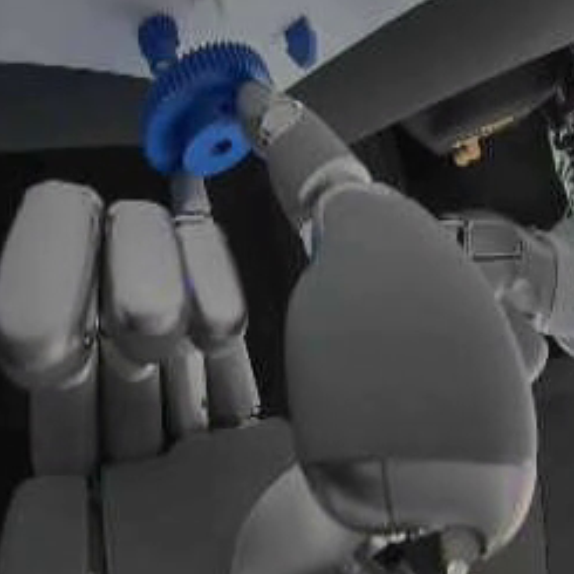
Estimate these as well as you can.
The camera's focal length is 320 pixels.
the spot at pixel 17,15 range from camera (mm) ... 79
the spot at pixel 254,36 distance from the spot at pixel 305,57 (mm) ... 35
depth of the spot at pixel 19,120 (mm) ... 147
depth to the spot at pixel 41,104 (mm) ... 147
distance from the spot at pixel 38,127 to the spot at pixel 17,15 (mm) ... 108
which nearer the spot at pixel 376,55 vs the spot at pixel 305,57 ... spot at pixel 305,57
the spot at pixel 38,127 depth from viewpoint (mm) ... 166
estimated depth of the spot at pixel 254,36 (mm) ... 174
